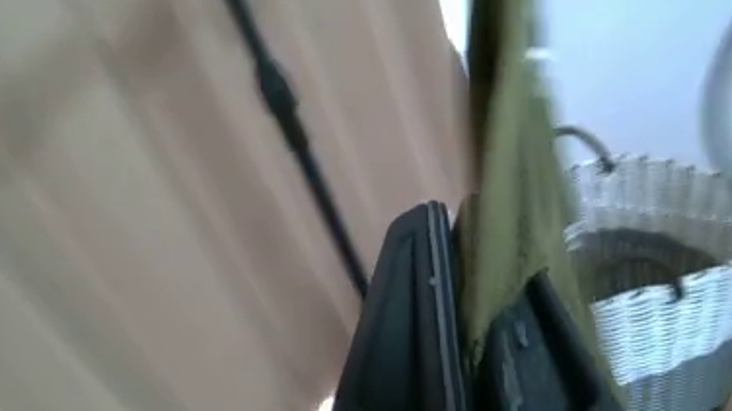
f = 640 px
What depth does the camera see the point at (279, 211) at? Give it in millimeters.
Close to 1061 mm.
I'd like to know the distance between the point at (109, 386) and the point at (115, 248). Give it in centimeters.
18.4 cm or so.
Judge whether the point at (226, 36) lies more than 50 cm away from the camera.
Yep
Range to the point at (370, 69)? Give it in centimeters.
It's 119.2 cm away.
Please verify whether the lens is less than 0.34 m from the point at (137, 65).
Nope
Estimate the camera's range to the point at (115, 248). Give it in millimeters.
Roughly 845 mm.
